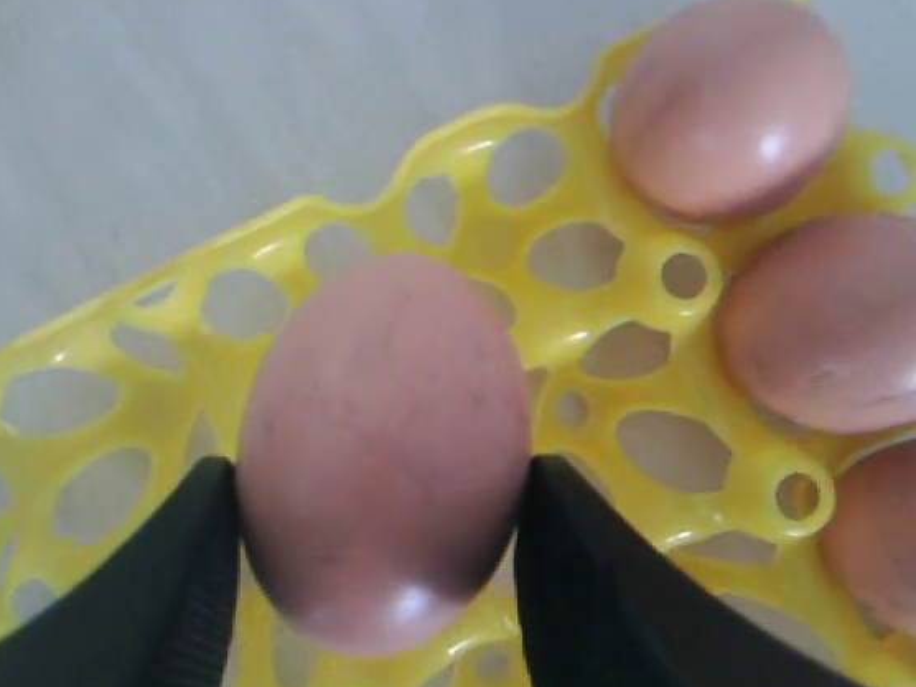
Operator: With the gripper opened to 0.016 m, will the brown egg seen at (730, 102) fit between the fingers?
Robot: No.
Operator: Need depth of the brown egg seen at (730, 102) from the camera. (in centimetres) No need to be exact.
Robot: Approximately 15 cm.
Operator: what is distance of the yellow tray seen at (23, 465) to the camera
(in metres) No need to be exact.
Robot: Approximately 0.21 m.
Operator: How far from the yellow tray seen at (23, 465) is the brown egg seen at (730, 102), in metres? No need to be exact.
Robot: Approximately 0.19 m.
